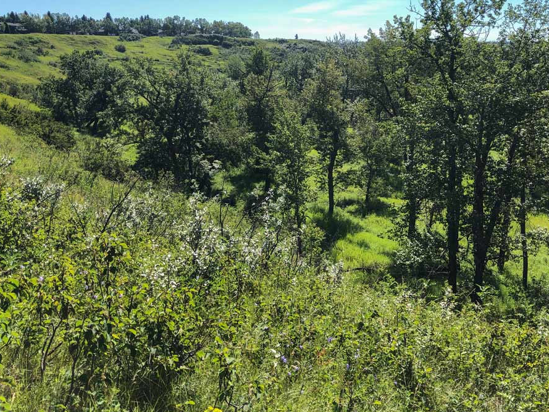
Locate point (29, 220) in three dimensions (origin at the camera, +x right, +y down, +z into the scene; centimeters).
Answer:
(-423, 24, 648)

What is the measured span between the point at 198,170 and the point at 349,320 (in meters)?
25.6

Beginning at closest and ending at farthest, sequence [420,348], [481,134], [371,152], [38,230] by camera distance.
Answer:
[420,348]
[38,230]
[481,134]
[371,152]

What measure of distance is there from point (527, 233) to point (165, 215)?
14072 mm

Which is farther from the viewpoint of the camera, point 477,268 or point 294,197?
point 294,197

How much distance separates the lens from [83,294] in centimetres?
411

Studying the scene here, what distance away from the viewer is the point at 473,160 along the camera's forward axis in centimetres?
1383

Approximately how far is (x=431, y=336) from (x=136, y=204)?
9554mm

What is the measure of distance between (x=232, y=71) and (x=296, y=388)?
70.2m

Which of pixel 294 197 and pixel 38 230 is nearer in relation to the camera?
pixel 38 230

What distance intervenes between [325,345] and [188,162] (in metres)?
27.0

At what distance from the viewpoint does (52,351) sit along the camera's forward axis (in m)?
3.73

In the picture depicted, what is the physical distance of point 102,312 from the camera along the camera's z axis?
3443 mm

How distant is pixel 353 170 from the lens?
90.1 ft

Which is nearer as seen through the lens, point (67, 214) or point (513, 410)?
point (513, 410)

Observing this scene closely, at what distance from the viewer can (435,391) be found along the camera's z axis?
14.9 ft

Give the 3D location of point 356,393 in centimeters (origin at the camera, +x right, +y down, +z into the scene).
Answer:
(87, 197, 374)

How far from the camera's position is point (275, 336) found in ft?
15.6

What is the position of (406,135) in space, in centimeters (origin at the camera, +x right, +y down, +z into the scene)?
(645, -345, 1644)

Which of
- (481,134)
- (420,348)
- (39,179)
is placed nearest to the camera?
(420,348)

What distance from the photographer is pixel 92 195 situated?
599 inches

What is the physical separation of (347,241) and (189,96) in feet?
56.1

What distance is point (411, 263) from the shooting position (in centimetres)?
1446
